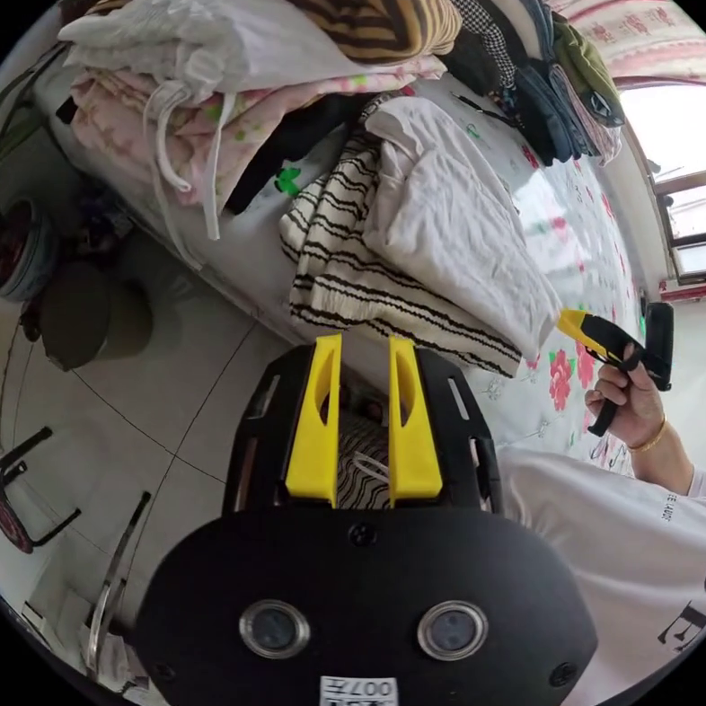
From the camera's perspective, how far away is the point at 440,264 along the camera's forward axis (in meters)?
0.180

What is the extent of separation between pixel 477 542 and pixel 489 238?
0.250 metres

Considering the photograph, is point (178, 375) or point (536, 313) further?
point (178, 375)

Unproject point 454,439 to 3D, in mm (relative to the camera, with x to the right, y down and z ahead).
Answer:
(31, 27, 73)

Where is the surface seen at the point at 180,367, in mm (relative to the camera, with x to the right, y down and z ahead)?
(-657, 62, 841)

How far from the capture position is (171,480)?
81.1 centimetres

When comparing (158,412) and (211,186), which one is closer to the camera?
(211,186)

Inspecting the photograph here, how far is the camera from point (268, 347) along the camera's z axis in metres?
0.961

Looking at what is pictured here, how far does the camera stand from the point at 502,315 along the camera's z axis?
0.666ft

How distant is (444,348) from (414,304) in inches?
2.13

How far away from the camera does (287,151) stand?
0.149m

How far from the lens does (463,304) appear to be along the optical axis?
0.198 metres

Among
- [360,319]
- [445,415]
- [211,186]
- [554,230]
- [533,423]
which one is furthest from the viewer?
[554,230]

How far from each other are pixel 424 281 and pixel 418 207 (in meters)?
0.061

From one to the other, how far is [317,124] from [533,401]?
0.498m

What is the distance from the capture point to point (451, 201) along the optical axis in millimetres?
197

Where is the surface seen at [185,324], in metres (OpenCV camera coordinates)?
(-0.639, -0.100, 0.847)

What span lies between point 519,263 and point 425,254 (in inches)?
4.95

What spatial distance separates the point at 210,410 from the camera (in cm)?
88.1

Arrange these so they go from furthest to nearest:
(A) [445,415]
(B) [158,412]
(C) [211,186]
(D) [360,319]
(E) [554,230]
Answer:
(B) [158,412] → (E) [554,230] → (D) [360,319] → (C) [211,186] → (A) [445,415]

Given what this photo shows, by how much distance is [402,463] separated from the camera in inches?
2.70

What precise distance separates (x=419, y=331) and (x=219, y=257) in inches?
7.91

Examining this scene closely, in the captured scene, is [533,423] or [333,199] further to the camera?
[533,423]
